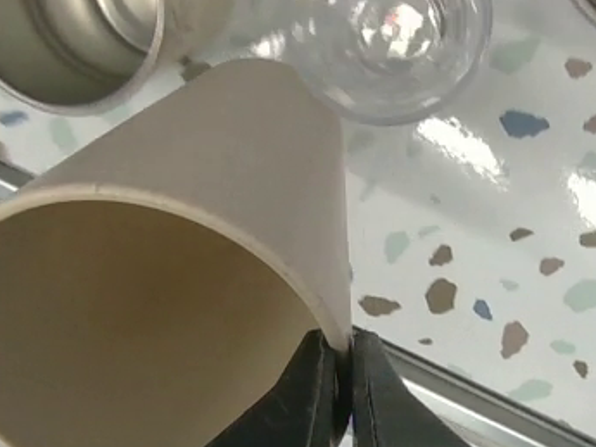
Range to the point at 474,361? About 325 millimetres.
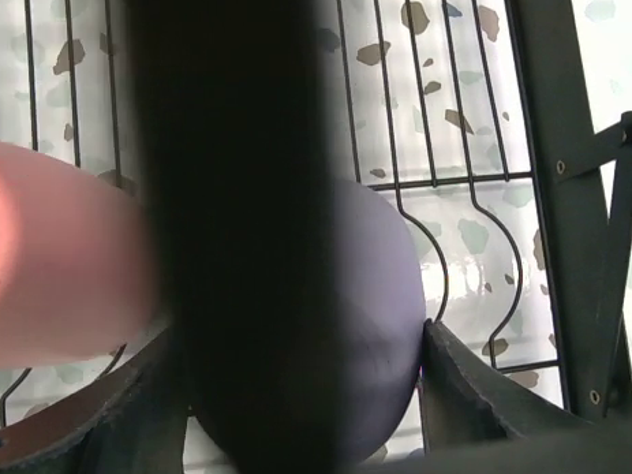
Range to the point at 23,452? About 72 millimetres.
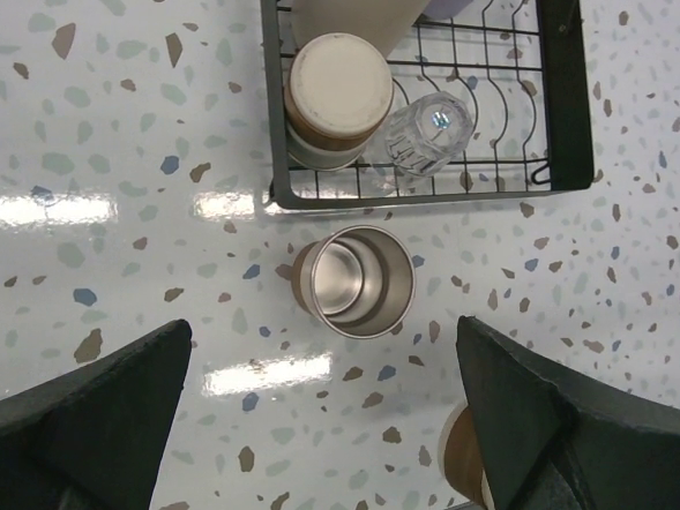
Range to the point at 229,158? About 360 millimetres.
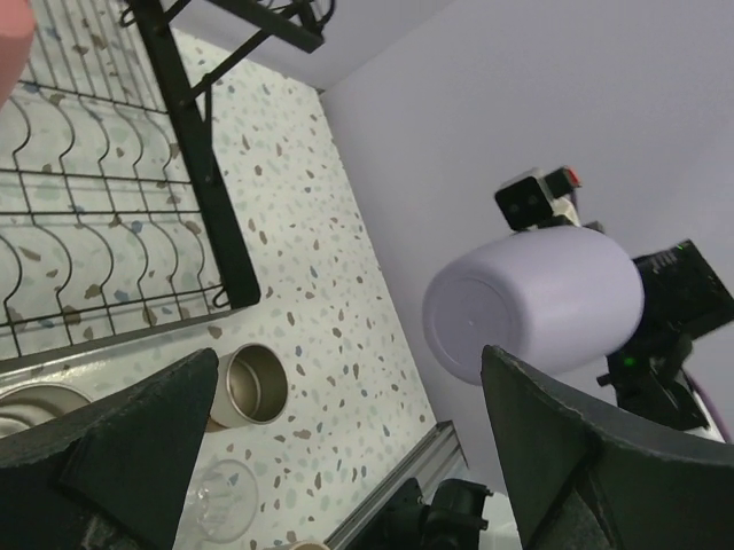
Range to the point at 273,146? About 718 millimetres.
